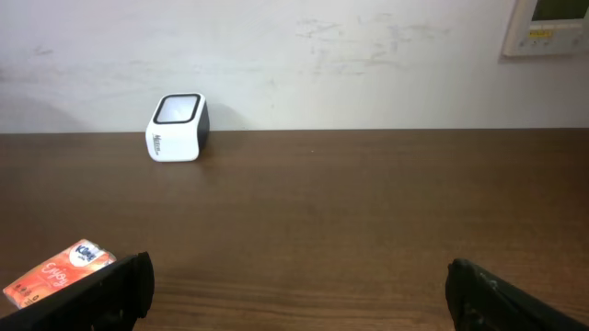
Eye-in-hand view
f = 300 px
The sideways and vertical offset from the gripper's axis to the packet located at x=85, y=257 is 213 millimeters to the left and 142 millimeters down.
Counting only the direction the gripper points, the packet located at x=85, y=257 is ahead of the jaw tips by 163 millimeters.
